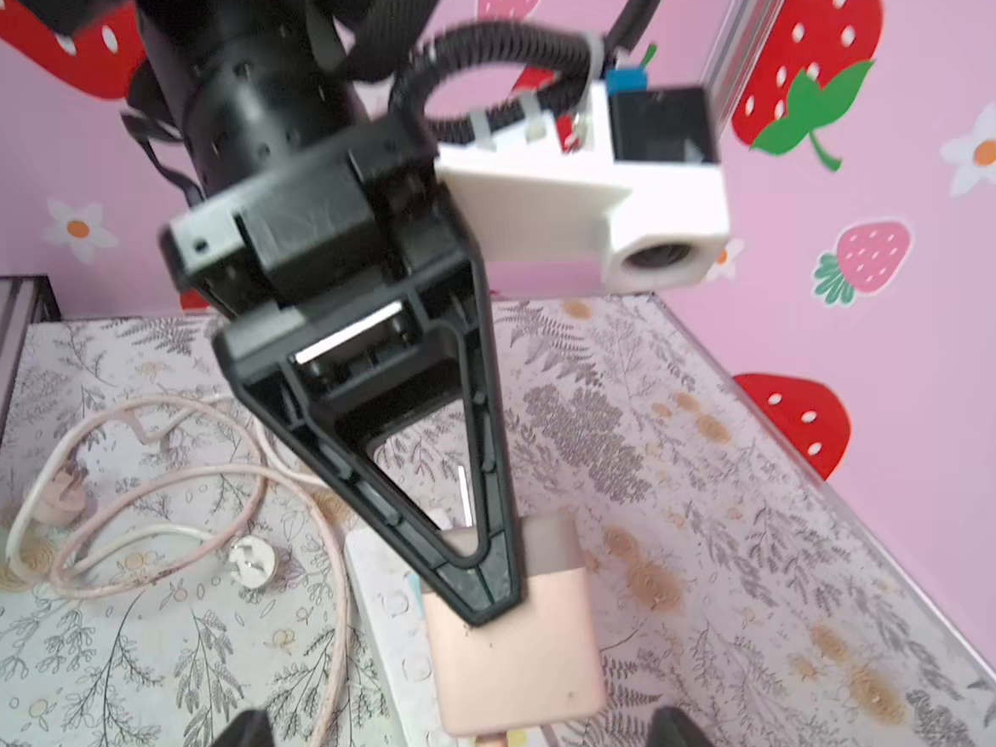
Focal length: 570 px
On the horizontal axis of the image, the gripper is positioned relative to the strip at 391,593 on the right.
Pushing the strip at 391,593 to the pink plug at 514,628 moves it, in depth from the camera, closer
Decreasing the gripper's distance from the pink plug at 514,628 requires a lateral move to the right.
